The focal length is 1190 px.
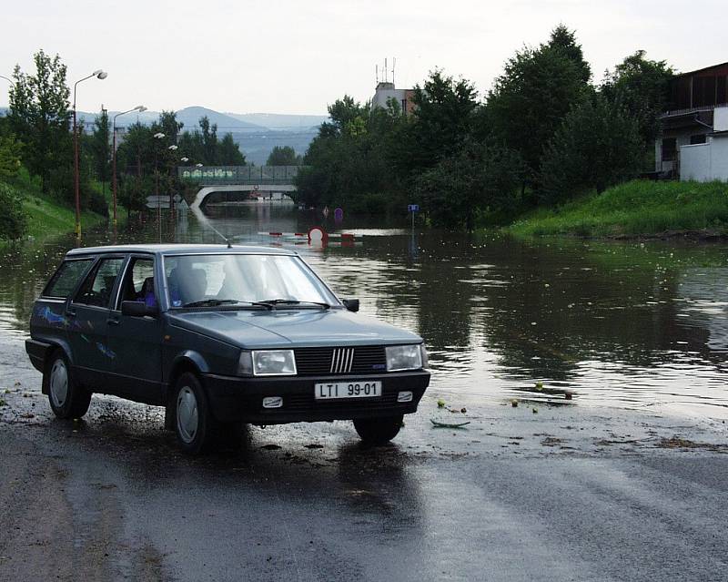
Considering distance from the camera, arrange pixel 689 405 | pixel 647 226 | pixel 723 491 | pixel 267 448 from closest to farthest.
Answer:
pixel 723 491 < pixel 267 448 < pixel 689 405 < pixel 647 226

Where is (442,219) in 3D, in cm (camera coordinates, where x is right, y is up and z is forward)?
(478, 437, 7231)

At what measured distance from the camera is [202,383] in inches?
335

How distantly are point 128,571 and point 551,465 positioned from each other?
3526 millimetres

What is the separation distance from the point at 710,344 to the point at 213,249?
8439 mm

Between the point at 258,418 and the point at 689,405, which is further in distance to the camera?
the point at 689,405

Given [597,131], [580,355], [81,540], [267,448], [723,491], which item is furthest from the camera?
[597,131]

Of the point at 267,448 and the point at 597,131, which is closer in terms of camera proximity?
the point at 267,448

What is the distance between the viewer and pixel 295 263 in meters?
10.1

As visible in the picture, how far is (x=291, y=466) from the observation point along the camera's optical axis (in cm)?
832

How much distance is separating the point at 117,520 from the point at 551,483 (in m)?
2.78

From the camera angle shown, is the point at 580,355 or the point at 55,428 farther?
the point at 580,355

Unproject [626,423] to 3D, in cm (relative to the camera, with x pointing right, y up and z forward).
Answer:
(223, -113, 1011)

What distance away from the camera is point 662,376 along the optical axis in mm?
13094

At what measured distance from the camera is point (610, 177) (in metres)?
65.5

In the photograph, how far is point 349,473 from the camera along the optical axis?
8.11m

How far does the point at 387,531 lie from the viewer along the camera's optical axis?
6.52 meters

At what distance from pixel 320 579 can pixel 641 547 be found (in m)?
1.74

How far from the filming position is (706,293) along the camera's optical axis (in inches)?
933

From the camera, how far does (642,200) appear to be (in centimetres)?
5838

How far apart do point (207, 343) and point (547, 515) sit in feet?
9.37

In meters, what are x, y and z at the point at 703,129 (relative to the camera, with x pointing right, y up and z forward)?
(19.92, 9.44, 69.75)

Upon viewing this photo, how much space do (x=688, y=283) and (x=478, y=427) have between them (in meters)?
17.6
